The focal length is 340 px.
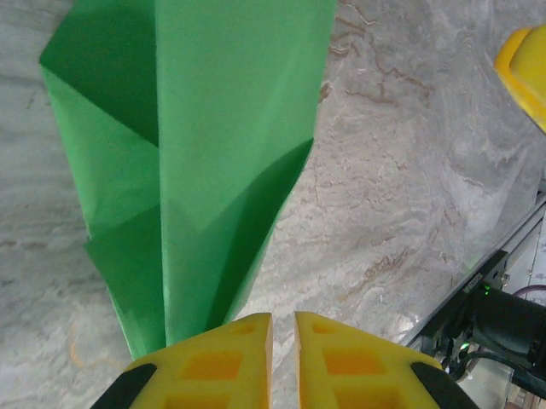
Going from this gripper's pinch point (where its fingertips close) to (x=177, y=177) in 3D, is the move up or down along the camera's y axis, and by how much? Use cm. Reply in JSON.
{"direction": "up", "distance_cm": 4.3}

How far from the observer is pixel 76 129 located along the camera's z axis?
89mm

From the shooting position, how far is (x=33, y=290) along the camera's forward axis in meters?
0.092

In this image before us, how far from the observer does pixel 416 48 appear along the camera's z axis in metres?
0.192

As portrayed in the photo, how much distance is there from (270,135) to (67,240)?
74mm

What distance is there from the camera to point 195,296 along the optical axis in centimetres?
10.7

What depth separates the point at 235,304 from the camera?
11.9 centimetres

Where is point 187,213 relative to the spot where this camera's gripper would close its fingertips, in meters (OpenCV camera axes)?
(-0.029, -0.032, 0.009)

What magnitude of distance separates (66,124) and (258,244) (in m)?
0.072

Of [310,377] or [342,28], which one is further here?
[342,28]

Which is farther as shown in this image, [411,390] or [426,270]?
[426,270]

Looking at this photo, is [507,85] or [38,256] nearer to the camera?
[38,256]

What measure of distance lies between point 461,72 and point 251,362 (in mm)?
254

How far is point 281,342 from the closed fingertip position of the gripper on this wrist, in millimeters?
84

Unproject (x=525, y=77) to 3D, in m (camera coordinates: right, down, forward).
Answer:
(0.083, -0.042, 0.110)

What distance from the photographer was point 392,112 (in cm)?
19.0

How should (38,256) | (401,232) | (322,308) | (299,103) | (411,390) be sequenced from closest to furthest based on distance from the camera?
1. (411,390)
2. (38,256)
3. (299,103)
4. (322,308)
5. (401,232)

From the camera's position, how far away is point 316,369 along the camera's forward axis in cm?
6.2

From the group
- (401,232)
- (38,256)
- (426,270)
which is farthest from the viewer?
(426,270)

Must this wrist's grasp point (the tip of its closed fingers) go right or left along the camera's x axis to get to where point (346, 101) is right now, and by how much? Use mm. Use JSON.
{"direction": "right", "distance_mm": 32}

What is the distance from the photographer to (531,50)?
0.356ft

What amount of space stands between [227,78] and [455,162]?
0.735 feet

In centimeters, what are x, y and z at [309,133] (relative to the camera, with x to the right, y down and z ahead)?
(1.4, -3.1, 14.6)

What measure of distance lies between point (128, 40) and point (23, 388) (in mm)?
103

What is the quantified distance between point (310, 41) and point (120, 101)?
7.9 cm

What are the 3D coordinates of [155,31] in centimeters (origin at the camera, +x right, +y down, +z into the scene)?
(-3.4, -4.9, 9.4)

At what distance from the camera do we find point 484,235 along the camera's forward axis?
1.174 feet
